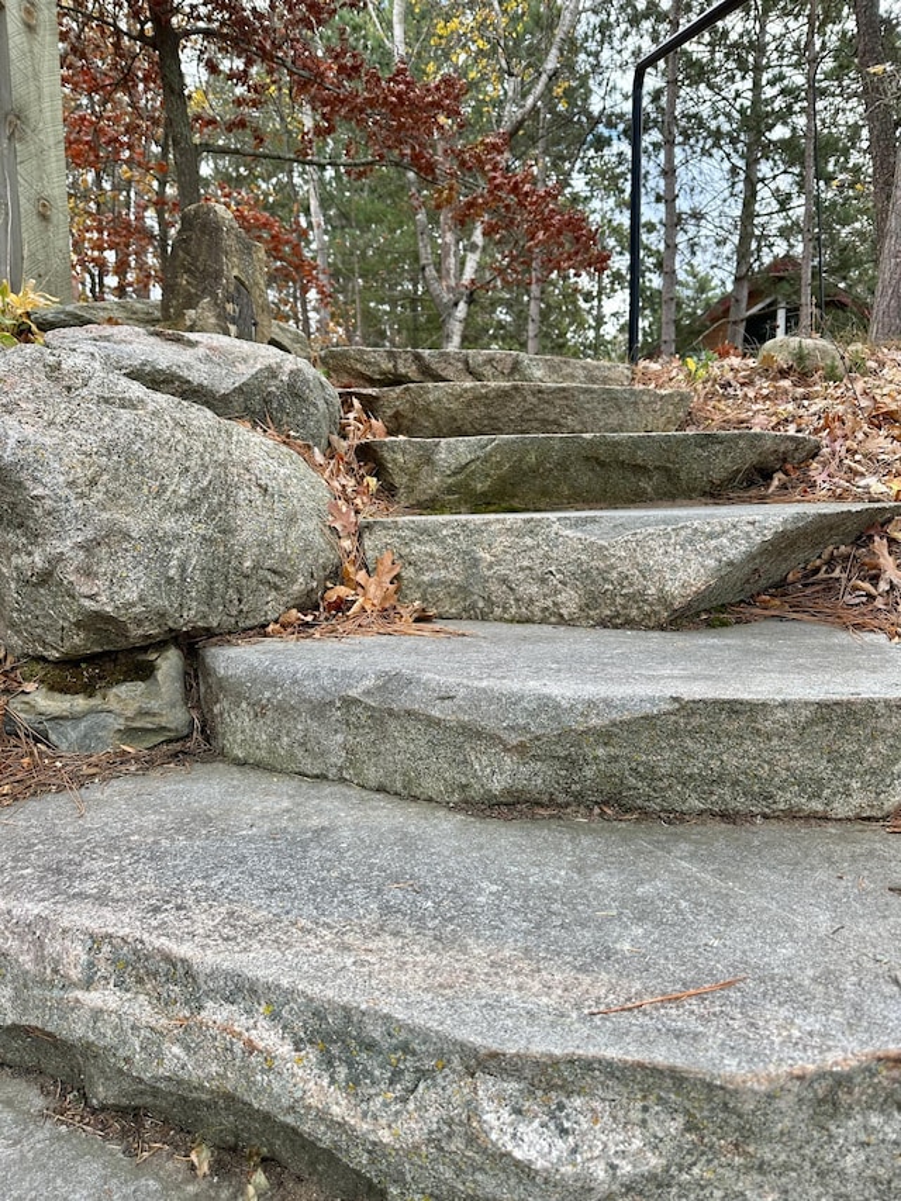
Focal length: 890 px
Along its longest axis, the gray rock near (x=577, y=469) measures 107 cm.
